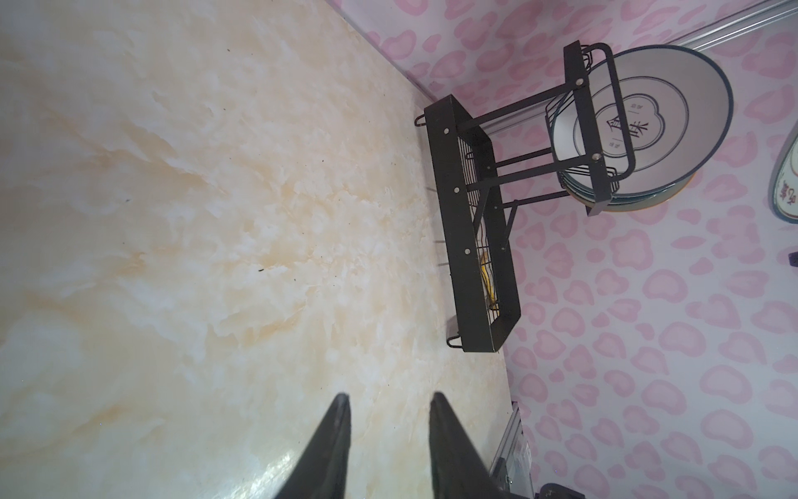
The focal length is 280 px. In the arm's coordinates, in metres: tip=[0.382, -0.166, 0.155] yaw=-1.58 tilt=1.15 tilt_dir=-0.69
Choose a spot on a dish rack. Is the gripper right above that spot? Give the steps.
Dish rack: at (466, 201)
Spot straight below the gripper: (193, 384)
Error right in the picture: about 0.314 m
Error up in the picture: about 0.227 m
Picture right, in the arm's axes = (cos(yaw), sin(yaw)) = (cos(-1.58), sin(-1.58)) = (-0.009, -1.000)
Picture up, in the arm's axes = (-sin(yaw), cos(yaw)) = (1.000, -0.009)
Move = error right * picture right + error up * picture up = 0.314 * (-0.009, -1.000) + 0.227 * (1.000, -0.009) = (0.224, -0.316) m
New position = tip + move = (0.382, -0.166) + (0.224, -0.316) = (0.606, -0.482) m
Length of the move = sqrt(0.224^2 + (-0.316)^2) = 0.387 m
Lined up (within 0.02 m)? 0.387 >= 0.02, so no
